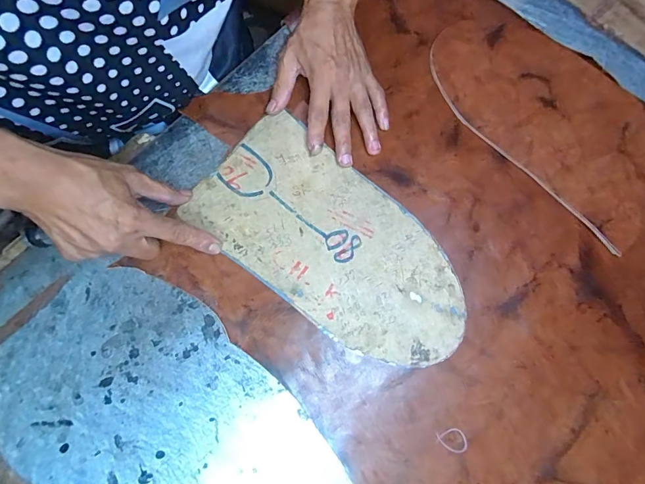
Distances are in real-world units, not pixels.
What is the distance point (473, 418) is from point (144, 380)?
31.4cm

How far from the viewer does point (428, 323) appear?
38.3 cm

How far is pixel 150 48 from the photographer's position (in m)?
0.298

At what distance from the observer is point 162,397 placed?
1.190ft

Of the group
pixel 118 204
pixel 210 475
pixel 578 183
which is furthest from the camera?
pixel 578 183

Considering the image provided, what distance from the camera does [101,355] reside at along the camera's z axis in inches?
14.36

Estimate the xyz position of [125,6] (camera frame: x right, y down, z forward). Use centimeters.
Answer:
(-12.5, -15.0, 24.7)

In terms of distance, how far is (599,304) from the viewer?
15.62 inches

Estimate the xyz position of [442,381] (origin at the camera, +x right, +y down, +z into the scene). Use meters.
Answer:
(0.116, 0.135, 0.376)

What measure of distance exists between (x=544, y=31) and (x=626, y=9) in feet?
0.368

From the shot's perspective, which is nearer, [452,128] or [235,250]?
[235,250]

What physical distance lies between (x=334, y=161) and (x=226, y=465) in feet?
1.033

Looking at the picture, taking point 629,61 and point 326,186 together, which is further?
point 629,61

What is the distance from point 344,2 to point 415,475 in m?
0.467

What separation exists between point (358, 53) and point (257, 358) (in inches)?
13.07

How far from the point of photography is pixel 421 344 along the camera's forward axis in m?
0.379

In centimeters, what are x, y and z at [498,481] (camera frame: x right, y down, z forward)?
(16.3, 22.2, 35.9)

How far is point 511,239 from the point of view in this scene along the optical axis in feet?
1.339

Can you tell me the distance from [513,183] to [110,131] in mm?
417

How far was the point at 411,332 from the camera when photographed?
382 mm

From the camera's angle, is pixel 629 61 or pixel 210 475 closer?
pixel 210 475

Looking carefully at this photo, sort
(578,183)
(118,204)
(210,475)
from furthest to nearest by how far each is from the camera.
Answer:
(578,183)
(210,475)
(118,204)

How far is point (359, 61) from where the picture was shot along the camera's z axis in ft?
1.357
